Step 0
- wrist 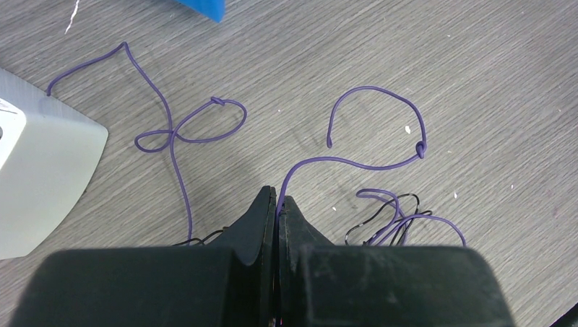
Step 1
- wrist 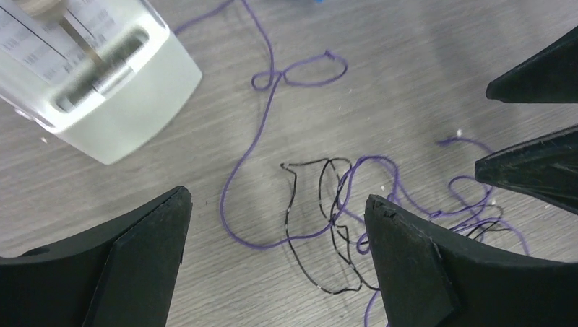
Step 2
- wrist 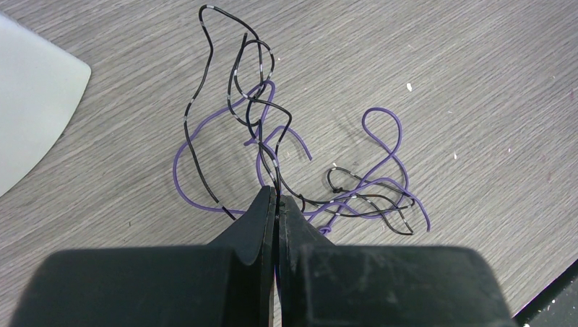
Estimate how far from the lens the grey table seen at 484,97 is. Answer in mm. It's about 240 mm away.
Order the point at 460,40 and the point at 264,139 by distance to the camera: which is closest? It's the point at 264,139.
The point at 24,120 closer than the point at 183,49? Yes
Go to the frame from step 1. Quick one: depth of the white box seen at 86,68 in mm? Maybe 146 mm.
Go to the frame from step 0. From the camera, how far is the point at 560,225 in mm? Approximately 248 mm.
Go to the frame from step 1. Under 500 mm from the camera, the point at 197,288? Yes
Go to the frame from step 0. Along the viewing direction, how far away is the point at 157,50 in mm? 205 mm, roughly.
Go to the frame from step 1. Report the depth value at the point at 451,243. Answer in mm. About 85 mm.
